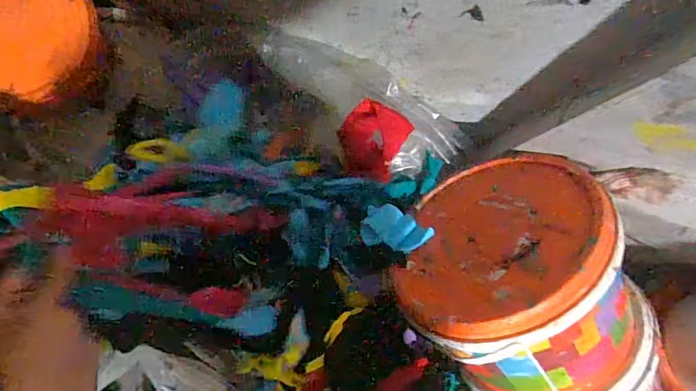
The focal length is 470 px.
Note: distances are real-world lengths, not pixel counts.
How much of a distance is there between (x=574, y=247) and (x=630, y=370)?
0.583ft

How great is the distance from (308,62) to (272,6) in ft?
0.27

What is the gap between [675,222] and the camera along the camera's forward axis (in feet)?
1.83

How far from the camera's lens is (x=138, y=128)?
70.5 cm

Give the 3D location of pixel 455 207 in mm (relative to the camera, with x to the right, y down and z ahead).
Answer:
(118, 13, 513)

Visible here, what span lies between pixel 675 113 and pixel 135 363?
2.590ft

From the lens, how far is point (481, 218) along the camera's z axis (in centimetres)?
48.4

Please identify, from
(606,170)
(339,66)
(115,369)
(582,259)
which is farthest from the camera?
(115,369)

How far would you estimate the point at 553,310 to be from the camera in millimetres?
376

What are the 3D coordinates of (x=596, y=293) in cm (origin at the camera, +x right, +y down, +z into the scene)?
(19.9, 7.8, 37.6)

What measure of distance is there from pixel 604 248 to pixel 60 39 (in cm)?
71.5

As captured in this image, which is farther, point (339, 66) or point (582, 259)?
point (339, 66)

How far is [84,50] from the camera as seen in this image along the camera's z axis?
67.2cm

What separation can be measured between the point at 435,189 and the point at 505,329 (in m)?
0.20

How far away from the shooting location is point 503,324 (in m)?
0.39

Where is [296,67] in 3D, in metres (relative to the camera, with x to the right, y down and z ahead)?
(-0.068, -0.168, 0.618)

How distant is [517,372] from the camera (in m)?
0.43

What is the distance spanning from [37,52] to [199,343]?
1.518 feet

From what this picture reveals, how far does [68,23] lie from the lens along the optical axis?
0.65 metres

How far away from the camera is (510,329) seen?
389mm

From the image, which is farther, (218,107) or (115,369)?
(115,369)

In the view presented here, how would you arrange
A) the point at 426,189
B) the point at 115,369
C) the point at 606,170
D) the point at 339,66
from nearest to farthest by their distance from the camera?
the point at 606,170 < the point at 426,189 < the point at 339,66 < the point at 115,369

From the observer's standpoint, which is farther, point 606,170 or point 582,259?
point 606,170
